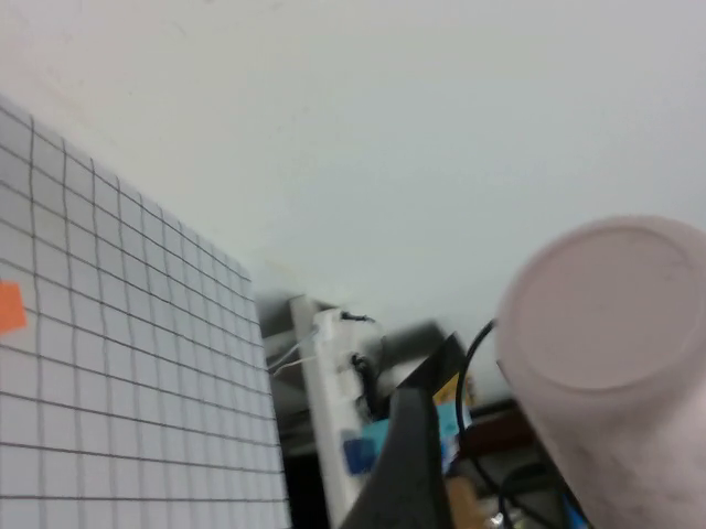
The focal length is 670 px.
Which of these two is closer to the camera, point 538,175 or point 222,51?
point 222,51

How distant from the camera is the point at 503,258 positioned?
3.485ft

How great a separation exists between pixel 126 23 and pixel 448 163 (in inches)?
16.23

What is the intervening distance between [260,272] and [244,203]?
176 millimetres

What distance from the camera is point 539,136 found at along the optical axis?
0.82m

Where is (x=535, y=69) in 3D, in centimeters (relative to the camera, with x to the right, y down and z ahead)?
(19.4, -21.7, 72.8)

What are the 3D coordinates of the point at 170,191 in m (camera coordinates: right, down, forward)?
(-0.226, -0.098, 0.821)

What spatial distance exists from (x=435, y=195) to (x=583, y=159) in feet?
0.63

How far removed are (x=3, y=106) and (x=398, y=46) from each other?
0.40 meters

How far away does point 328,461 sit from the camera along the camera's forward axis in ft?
3.17

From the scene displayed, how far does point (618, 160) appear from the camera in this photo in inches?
34.48

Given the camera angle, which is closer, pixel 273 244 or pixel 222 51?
pixel 222 51

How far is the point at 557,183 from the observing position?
0.91 metres

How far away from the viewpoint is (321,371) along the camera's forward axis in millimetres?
1021

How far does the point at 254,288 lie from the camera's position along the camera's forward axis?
1.05 metres

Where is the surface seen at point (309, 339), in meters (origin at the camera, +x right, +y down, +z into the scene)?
(-0.073, 0.109, 1.056)

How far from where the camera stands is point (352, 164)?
0.83m

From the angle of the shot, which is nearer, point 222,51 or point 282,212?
point 222,51

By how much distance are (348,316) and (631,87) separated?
0.59 meters

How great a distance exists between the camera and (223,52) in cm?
64.8

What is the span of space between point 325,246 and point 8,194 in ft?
1.45
